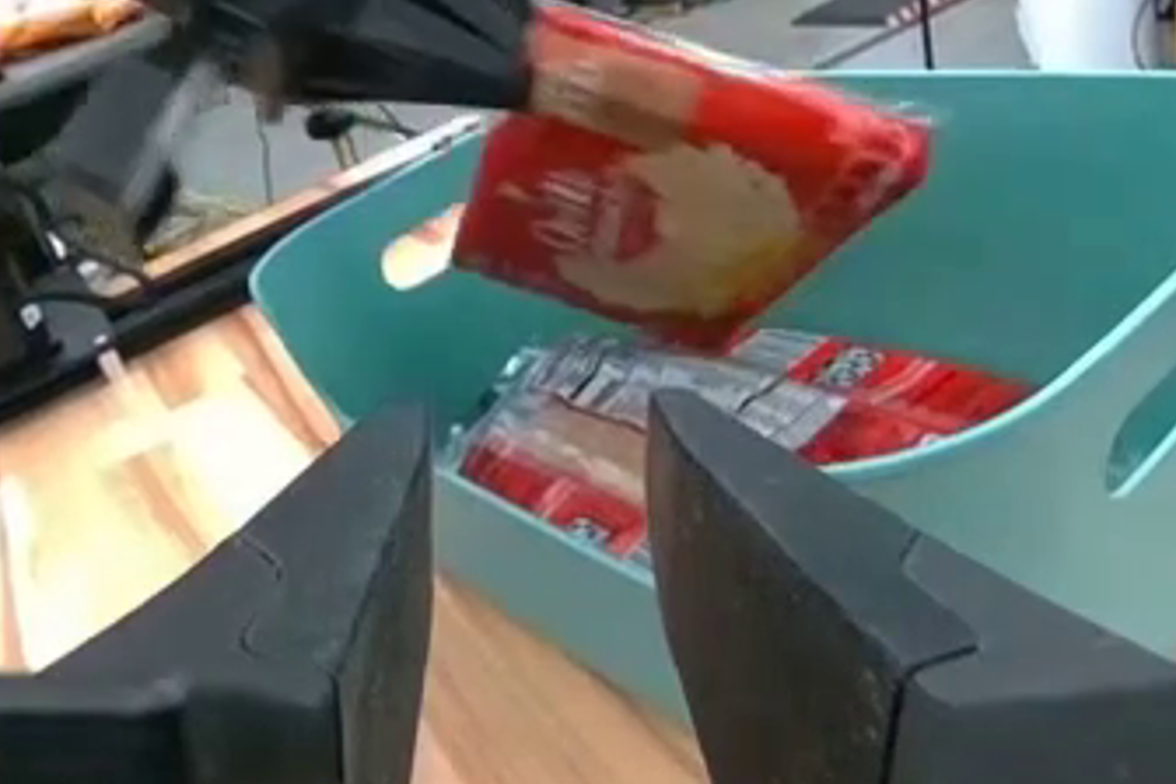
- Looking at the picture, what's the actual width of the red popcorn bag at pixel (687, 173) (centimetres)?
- 9.5 centimetres
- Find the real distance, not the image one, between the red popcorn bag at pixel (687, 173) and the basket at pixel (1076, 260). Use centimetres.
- It's about 11.4 centimetres.
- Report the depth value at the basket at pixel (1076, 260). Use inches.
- Somewhere near 12.3 inches.
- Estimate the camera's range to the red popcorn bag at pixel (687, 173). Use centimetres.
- Its depth is about 29.9 centimetres.
